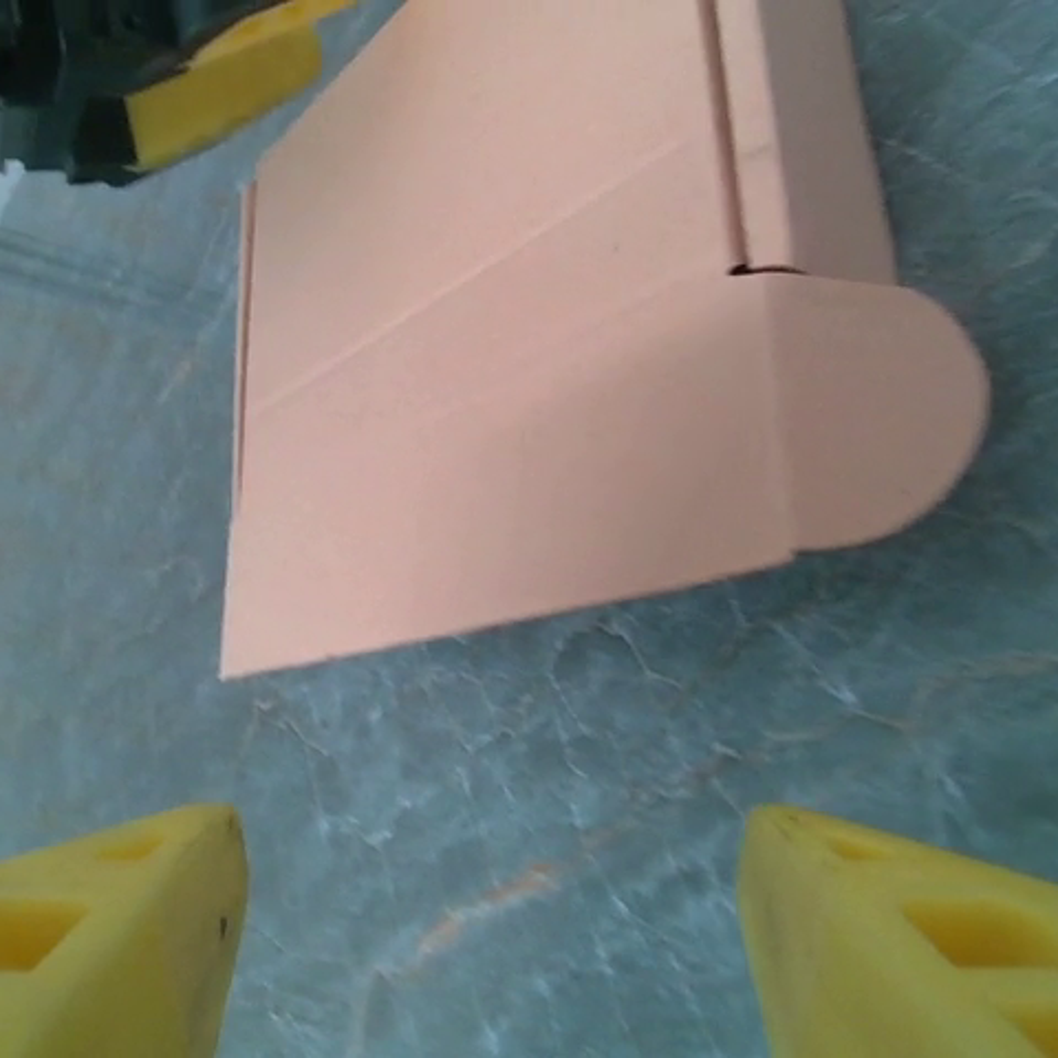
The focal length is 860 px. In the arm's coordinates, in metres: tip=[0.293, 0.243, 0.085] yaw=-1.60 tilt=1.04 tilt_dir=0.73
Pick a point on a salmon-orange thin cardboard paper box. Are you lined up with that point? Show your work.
Salmon-orange thin cardboard paper box: pixel (585, 342)
Spot straight below the gripper: (828, 800)
Gap right in the image: about -0.009 m
Gap up in the image: about 0.070 m
Image right, in the arm's axes = (cos(yaw), sin(yaw)) = (cos(-1.60), sin(-1.60)) = (-0.029, -1.000)
Image up, in the arm's axes = (-sin(yaw), cos(yaw)) = (1.000, -0.029)
Move = gap right * image right + gap up * image up = -0.009 * (-0.029, -1.000) + 0.070 * (1.000, -0.029) = (0.070, 0.007) m
Goal = tip + move = (0.293, 0.243) + (0.070, 0.007) = (0.363, 0.250) m
Length of the move = sqrt(0.070^2 + 0.007^2) = 0.070 m
Lined up (within 0.02 m)? 0.070 >= 0.02, so no
